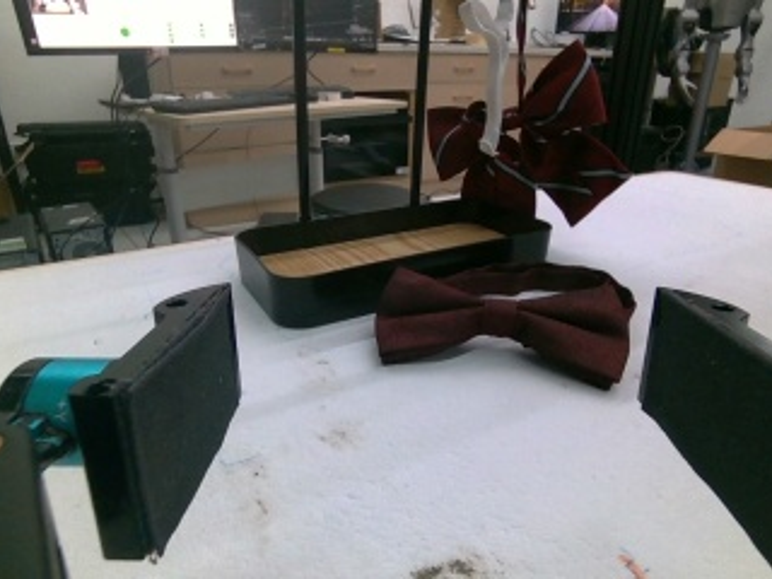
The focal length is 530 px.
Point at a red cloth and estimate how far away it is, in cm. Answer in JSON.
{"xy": [433, 314], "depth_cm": 25.9}
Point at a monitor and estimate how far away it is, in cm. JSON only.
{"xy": [71, 27], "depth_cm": 135.3}
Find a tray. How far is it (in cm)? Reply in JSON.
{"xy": [351, 249], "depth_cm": 37.3}
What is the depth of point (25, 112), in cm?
251.0
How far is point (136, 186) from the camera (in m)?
2.554
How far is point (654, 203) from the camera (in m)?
0.542
